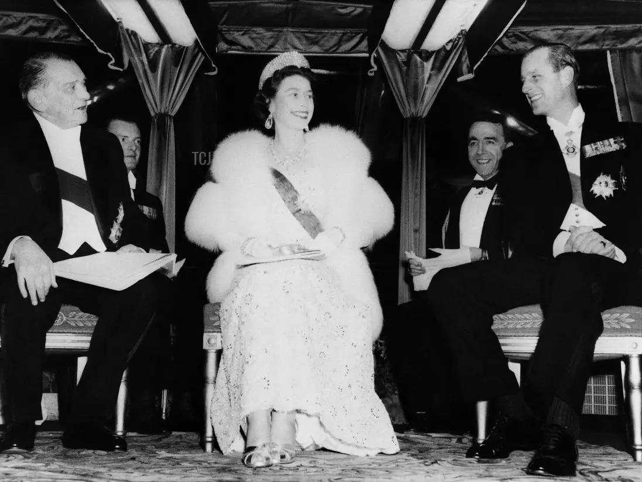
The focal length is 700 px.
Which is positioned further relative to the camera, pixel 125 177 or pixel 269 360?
pixel 125 177

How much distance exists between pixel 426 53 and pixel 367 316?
313 centimetres

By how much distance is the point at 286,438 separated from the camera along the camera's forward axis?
2.70 m

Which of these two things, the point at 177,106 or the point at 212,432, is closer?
the point at 212,432

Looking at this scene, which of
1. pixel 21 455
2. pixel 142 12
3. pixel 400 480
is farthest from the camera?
pixel 142 12

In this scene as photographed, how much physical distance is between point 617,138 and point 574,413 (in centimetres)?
139

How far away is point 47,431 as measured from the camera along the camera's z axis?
3930mm

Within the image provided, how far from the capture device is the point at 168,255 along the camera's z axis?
3163 millimetres

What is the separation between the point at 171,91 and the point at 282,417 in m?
3.35

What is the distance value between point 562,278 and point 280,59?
1.59 metres

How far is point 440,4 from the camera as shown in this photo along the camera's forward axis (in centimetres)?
489

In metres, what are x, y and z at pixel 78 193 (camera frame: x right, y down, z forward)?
(-1.18, -0.23, 3.37)

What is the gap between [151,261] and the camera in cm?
307

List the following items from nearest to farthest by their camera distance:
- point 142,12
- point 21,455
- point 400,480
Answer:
point 400,480
point 21,455
point 142,12

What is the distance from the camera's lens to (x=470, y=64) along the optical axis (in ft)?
17.6

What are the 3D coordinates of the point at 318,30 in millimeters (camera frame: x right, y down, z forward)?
(-16, -1632, 5410)

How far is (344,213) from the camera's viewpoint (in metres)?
3.15

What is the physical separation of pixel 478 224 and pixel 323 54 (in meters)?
2.05

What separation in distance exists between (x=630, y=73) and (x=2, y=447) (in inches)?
179

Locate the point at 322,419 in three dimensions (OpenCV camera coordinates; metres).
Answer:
(0.01, 0.76, 2.96)

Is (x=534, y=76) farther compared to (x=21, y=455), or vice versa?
(x=534, y=76)

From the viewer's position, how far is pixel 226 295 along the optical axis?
9.99ft

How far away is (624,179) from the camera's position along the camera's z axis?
3.18 metres
